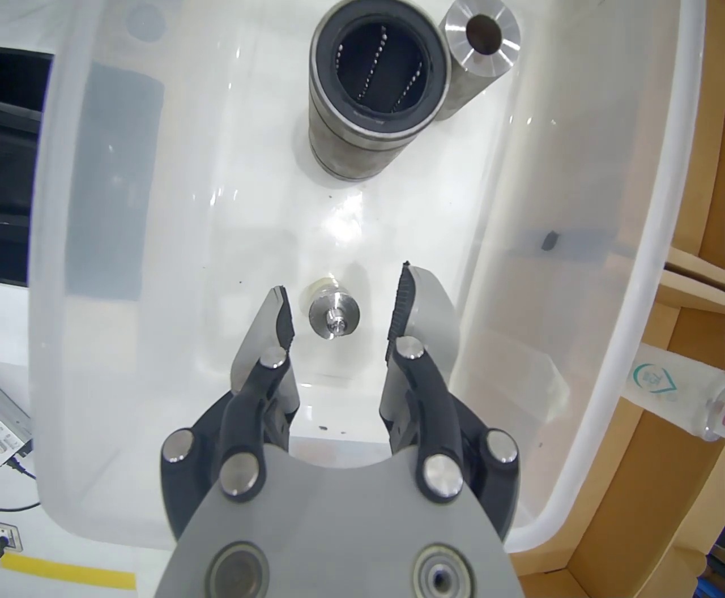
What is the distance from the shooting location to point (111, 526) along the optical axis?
0.080 m

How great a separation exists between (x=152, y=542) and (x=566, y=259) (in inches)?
7.77

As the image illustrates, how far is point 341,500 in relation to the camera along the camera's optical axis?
0.053 meters

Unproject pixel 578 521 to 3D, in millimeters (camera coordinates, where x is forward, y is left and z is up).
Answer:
(255, -234, -246)

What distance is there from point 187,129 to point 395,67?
0.112 metres

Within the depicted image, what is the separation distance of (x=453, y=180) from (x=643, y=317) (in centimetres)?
12.2

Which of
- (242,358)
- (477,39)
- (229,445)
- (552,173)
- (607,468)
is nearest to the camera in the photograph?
(229,445)

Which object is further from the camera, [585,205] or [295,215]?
[295,215]

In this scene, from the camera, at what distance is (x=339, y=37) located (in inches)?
3.60

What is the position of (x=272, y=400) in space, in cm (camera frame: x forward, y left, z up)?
(7.8, 2.4, -3.3)

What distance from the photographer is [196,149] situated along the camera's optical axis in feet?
0.478

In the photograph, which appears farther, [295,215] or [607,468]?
[607,468]

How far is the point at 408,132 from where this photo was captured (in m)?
0.097

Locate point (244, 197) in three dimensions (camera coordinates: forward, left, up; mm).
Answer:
(157, 65, 52)

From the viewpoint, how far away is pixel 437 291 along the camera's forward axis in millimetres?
107

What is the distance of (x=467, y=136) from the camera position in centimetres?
17.0

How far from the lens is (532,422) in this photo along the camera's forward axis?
4.91 inches

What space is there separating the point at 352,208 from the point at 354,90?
6.1 centimetres

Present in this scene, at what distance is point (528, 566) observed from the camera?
25.6 centimetres

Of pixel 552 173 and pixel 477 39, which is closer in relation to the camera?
pixel 477 39

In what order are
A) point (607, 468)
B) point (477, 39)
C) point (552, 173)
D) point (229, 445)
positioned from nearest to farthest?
point (229, 445)
point (477, 39)
point (552, 173)
point (607, 468)

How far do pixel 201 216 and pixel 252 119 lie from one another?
0.205ft

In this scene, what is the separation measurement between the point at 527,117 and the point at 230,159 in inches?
7.28
